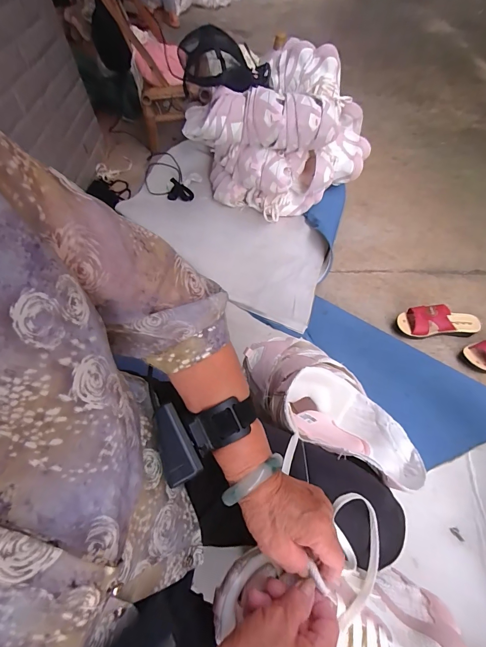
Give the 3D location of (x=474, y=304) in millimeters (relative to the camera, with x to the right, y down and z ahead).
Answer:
(691, -57, 989)

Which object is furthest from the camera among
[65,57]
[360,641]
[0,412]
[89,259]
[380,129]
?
[380,129]

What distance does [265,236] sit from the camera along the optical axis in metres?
1.09

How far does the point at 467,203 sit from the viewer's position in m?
1.23

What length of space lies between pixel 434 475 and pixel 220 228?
93.2 centimetres

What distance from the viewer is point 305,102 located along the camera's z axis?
0.90 metres

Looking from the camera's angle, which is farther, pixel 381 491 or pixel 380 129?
pixel 380 129

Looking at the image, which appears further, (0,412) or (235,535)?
(235,535)

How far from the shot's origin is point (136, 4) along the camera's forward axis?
1.24 m

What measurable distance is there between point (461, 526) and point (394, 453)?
412 mm

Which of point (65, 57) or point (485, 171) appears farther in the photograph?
point (485, 171)

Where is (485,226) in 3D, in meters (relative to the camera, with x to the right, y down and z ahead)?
(0.859, -0.344, 1.173)

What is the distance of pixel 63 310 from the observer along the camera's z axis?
0.19m

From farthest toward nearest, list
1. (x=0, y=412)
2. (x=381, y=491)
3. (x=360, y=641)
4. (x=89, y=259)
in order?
1. (x=381, y=491)
2. (x=360, y=641)
3. (x=89, y=259)
4. (x=0, y=412)

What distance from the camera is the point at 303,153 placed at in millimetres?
1022

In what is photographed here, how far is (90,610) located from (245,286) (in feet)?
2.81

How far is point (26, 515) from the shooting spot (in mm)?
181

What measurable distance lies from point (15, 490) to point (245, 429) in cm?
17.1

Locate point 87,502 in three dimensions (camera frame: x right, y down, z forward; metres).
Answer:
(-0.093, 0.108, 0.199)

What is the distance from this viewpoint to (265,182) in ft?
3.36

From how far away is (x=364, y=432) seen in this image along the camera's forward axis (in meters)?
0.50

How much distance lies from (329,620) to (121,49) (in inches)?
71.36

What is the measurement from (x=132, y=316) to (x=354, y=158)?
3.512 feet
